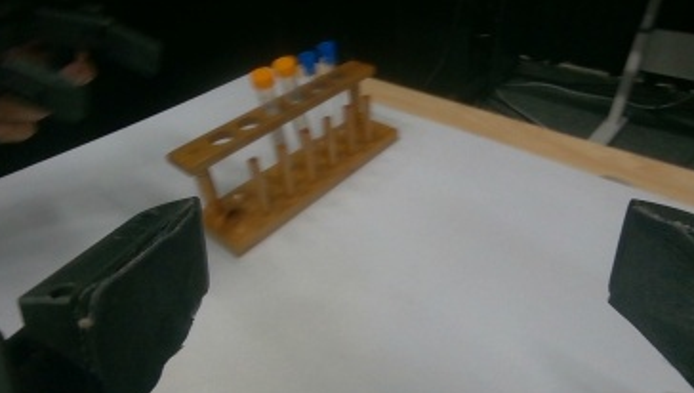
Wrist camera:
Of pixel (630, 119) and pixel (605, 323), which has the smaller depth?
pixel (605, 323)
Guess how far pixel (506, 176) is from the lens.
roughly 42.5 centimetres
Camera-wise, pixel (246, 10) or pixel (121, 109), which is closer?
pixel (121, 109)
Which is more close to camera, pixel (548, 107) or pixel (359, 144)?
pixel (359, 144)
